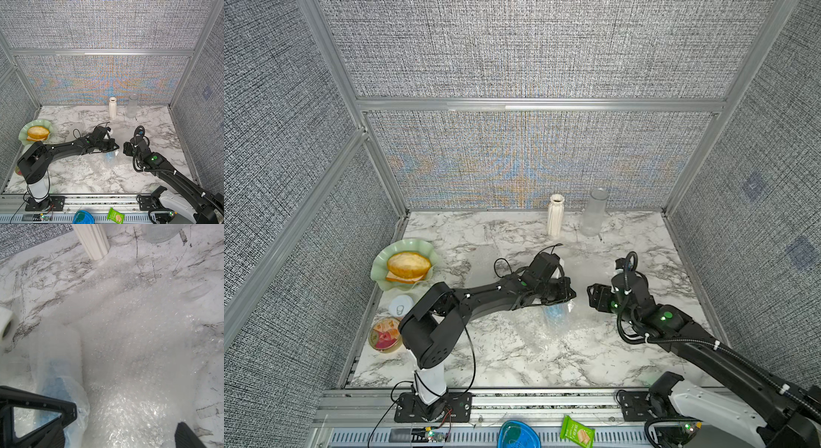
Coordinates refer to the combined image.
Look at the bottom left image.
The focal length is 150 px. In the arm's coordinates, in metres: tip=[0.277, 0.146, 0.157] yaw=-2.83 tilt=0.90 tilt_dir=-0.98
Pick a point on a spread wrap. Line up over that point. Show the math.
Spread wrap: pixel (137, 360)
Where the gripper would land: (146, 425)
Offset right in the picture ≈ -0.010 m
Offset up in the picture ≈ 0.097 m
Picture right, in the arm's axes = (cos(yaw), sin(yaw)) = (cos(-2.83), sin(-2.83)) = (-0.952, -0.307)
Picture up, in the arm's axes = (-sin(yaw), cos(yaw)) = (0.307, -0.952)
Move = offset right * picture right + offset up * picture up = -0.010 * (-0.952, -0.307) + 0.097 * (0.307, -0.952) = (0.039, -0.089) m
New position = tip + move = (0.277, 0.146) + (0.039, -0.089) = (0.316, 0.057) m
Length of the move = sqrt(0.039^2 + (-0.089)^2) = 0.097 m
Lined up to begin with (within 0.02 m)? 0.097 >= 0.02, so no
